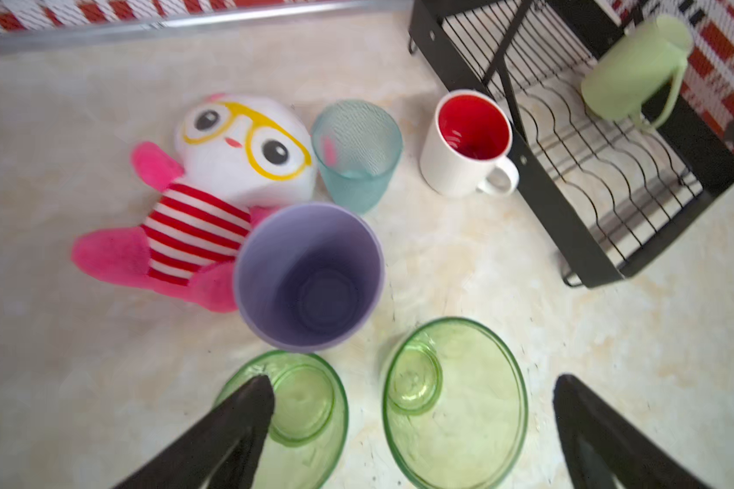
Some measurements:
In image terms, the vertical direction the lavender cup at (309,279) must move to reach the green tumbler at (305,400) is down.
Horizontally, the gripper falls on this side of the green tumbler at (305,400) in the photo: right
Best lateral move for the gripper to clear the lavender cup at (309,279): right.
